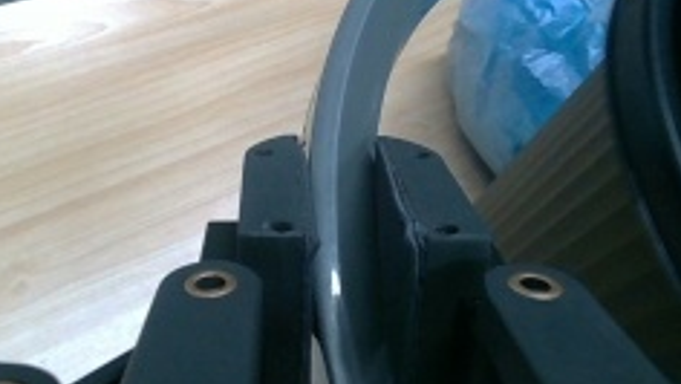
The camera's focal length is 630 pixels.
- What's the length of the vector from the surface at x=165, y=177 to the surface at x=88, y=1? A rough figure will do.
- Approx. 158 millimetres
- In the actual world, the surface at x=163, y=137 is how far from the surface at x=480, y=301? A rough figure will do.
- Approx. 372 millimetres
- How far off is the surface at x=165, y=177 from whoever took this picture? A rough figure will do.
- Approx. 406 millimetres
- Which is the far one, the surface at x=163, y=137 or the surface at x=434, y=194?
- The surface at x=163, y=137
